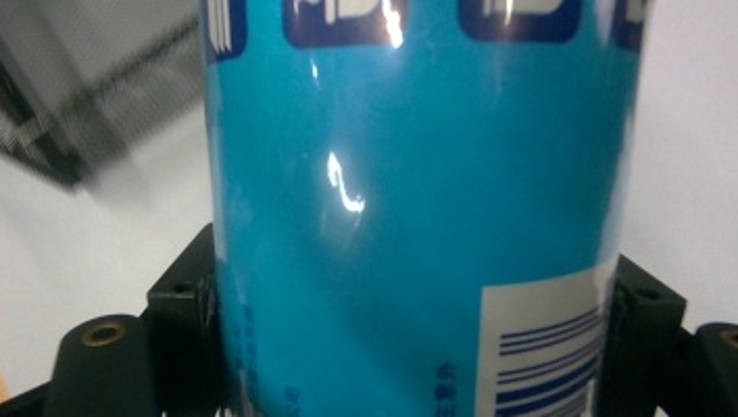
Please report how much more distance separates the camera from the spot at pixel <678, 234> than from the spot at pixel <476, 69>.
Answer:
Estimated 17.8 cm.
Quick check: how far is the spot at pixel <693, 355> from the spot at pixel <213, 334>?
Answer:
Best guess: 7.5 cm.
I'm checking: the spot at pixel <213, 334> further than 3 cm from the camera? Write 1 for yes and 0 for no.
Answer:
1
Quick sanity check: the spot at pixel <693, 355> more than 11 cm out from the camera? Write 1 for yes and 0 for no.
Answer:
0
